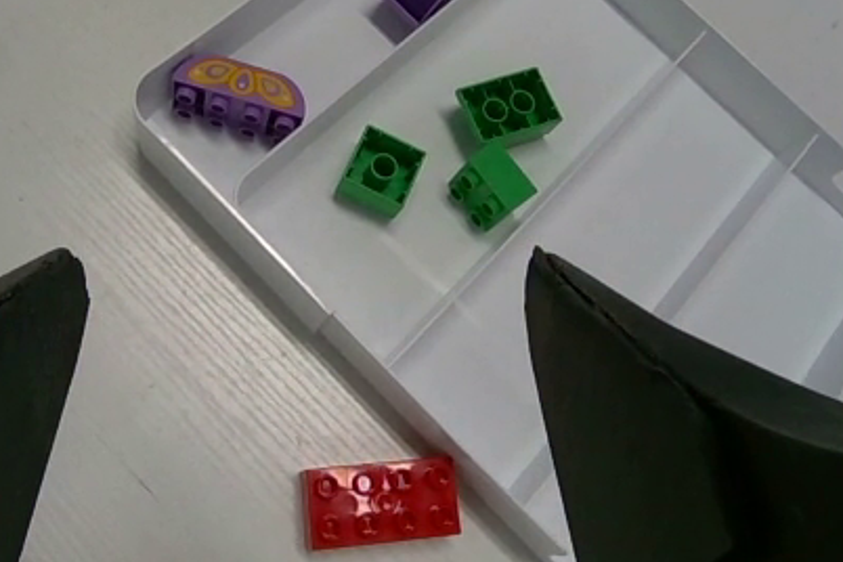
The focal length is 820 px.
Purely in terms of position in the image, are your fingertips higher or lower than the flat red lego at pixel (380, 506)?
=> higher
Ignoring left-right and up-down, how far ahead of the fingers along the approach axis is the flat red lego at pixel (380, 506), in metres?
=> roughly 0.028 m
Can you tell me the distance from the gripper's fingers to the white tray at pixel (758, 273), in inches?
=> roughly 14.4 in
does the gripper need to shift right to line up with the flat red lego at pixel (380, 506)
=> yes
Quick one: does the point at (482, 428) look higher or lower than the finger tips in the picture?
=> lower
